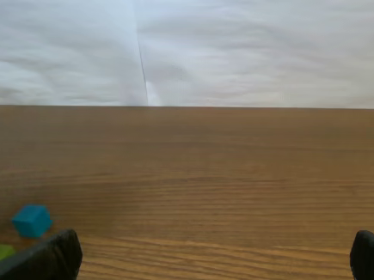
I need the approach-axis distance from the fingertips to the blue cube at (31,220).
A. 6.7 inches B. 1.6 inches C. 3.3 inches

A

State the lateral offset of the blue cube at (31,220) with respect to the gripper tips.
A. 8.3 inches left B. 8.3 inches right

A

